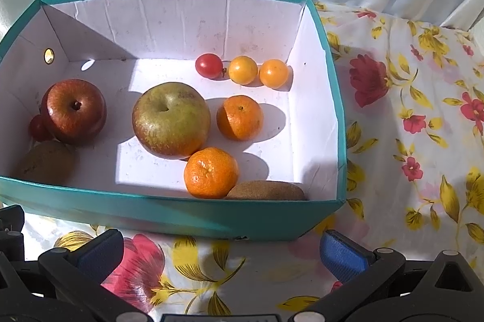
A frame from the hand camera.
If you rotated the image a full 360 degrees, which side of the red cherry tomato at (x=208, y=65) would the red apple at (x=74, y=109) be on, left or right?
Left.
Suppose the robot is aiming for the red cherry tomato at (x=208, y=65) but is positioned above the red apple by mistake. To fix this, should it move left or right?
Right.
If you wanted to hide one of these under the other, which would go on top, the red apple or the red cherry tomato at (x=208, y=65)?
The red apple.
